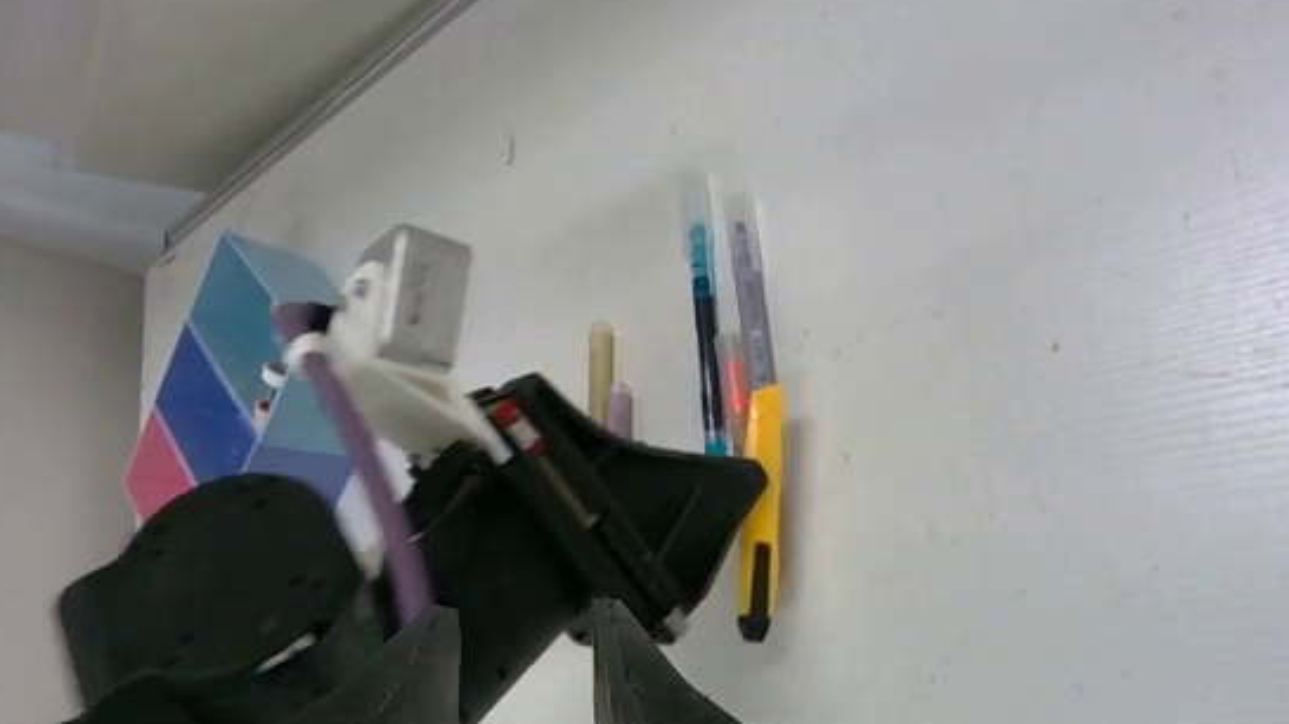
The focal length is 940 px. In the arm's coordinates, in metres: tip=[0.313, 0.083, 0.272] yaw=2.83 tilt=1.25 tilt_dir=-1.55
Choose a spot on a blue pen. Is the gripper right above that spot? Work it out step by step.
Blue pen: pixel (698, 197)
Spot straight below the gripper: (1051, 672)
Offset right in the image ~ -0.125 m
Offset up in the image ~ 0.232 m
Image right, in the arm's axes = (cos(yaw), sin(yaw)) = (cos(2.83), sin(2.83)) = (-0.952, 0.307)
Image up, in the arm's axes = (-sin(yaw), cos(yaw)) = (-0.307, -0.952)
Move = offset right * image right + offset up * image up = -0.125 * (-0.952, 0.307) + 0.232 * (-0.307, -0.952) = (0.048, -0.259) m
Goal = tip + move = (0.313, 0.083) + (0.048, -0.259) = (0.361, -0.176) m
Distance to move = sqrt(0.048**2 + (-0.259)**2) = 0.263 m
Lined up (within 0.02 m)? 0.263 >= 0.02, so no
